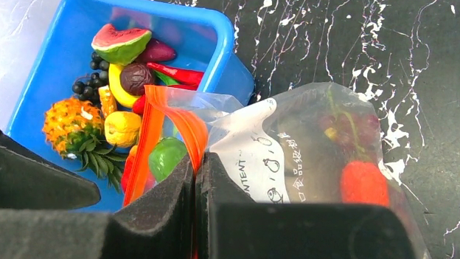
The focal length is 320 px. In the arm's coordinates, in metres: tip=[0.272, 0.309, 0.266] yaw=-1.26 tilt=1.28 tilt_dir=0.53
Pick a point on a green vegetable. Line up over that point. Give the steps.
Green vegetable: at (164, 163)
Spot straight below the gripper: (343, 197)
Gap right in the picture ≈ -0.040 m
Gap up in the picture ≈ 0.006 m
Picture right, in the arm's axes = (cos(yaw), sin(yaw)) = (cos(-1.26), sin(-1.26)) = (0.306, -0.952)
Picture up, in the arm's axes = (-sin(yaw), cos(yaw)) = (0.952, 0.306)
Move = gap right × picture right + gap up × picture up = -0.040 × (0.306, -0.952) + 0.006 × (0.952, 0.306) = (-0.007, 0.040) m
Goal = tip + move = (0.272, 0.309) + (-0.007, 0.040) = (0.265, 0.349) m
Distance to move = √((-0.007)² + 0.040²) = 0.041 m
Lined up before the move (within 0.02 m)? 0.041 ≥ 0.02, so no
